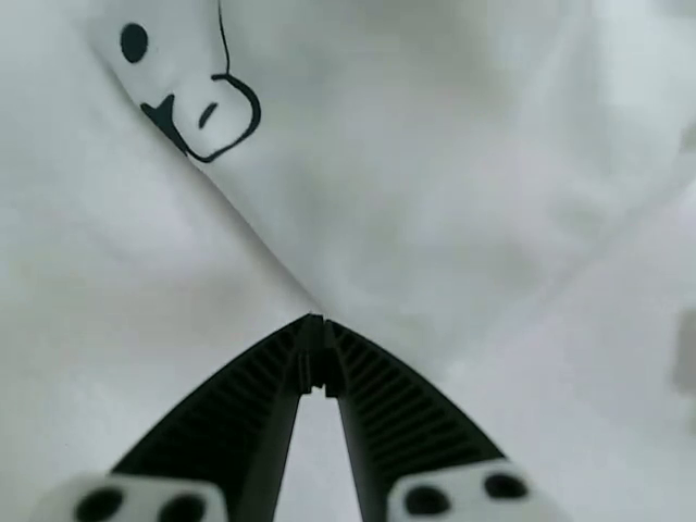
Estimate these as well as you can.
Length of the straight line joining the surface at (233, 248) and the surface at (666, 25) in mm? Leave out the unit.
148
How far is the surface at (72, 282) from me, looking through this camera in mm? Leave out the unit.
172
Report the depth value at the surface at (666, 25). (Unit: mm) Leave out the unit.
143
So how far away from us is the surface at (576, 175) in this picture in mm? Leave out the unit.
154
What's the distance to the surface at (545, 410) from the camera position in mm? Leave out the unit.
172
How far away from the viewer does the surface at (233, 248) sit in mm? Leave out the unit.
165
